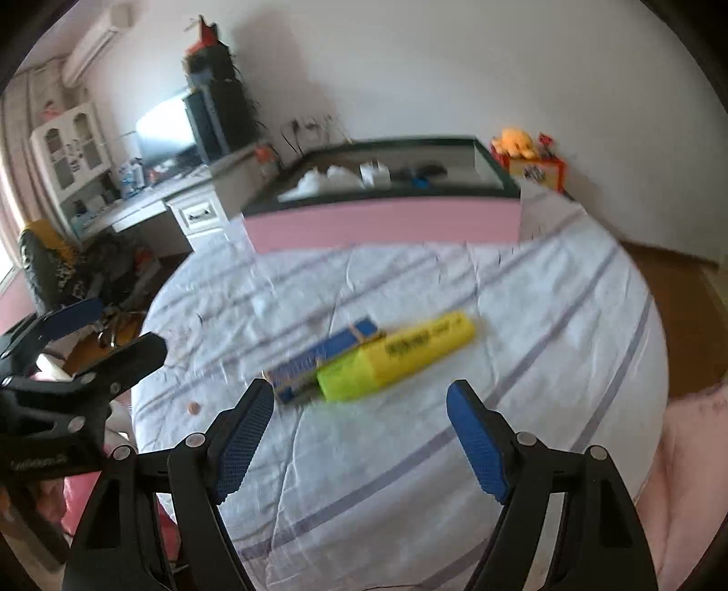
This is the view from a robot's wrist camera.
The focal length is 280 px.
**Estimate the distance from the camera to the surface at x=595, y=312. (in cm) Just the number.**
15.5

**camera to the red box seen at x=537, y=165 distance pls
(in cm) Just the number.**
89.7

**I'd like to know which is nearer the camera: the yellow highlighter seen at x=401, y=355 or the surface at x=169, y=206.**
yellow highlighter seen at x=401, y=355

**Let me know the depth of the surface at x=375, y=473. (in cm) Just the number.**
11.9

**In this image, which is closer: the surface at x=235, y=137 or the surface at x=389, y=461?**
surface at x=389, y=461

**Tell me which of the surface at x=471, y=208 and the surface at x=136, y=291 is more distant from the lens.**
surface at x=136, y=291

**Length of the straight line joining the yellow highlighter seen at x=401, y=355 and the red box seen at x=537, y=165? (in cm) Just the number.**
123.2

